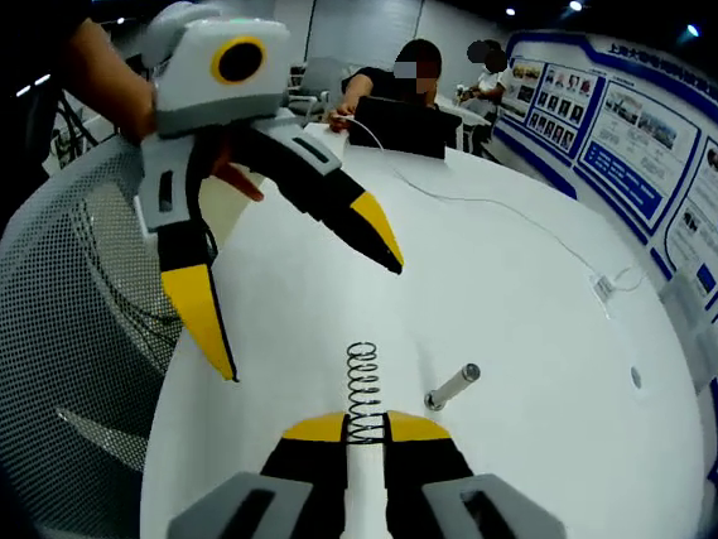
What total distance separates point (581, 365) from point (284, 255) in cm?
36.8

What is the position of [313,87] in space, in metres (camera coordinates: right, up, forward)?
(-0.491, 1.927, 2.296)

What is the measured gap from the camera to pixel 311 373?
181mm

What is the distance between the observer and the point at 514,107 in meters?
2.903

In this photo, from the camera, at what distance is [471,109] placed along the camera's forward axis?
212.4 centimetres

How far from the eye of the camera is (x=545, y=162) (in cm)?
237.9

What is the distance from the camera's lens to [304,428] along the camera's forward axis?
0.081 m

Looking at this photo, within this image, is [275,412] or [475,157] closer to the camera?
[275,412]

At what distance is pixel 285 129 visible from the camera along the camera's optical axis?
0.469 ft

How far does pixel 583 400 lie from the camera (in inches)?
7.35

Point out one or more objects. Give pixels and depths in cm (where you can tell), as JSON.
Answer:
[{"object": "pin", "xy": [452, 385], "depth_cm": 15.0}, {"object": "spring", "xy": [361, 385]}]

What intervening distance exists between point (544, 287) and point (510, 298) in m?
0.089

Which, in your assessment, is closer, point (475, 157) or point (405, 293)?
point (405, 293)

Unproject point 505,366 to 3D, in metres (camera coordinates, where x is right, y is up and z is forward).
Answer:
(0.137, -0.089, 0.209)

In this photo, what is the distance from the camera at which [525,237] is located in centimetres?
39.1

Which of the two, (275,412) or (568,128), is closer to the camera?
(275,412)

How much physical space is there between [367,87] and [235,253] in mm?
913

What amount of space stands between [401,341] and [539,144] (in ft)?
11.610
